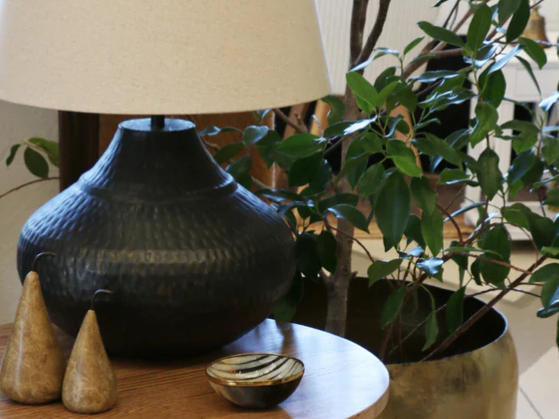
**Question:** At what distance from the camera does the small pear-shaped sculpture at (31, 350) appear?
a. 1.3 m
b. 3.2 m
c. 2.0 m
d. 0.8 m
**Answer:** c. 2.0 m

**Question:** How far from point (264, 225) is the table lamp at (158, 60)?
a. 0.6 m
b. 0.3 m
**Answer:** b. 0.3 m

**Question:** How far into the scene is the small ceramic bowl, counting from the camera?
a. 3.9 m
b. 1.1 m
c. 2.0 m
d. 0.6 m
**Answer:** c. 2.0 m

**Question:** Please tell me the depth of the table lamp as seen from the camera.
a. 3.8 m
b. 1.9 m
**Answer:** b. 1.9 m

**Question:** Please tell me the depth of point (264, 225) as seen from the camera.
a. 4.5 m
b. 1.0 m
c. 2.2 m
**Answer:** c. 2.2 m

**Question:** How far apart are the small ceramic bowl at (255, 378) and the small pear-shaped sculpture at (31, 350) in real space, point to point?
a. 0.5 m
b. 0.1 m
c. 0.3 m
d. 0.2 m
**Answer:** c. 0.3 m

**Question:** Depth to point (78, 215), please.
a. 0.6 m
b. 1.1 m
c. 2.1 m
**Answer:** c. 2.1 m

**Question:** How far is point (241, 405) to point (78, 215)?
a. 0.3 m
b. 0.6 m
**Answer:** a. 0.3 m

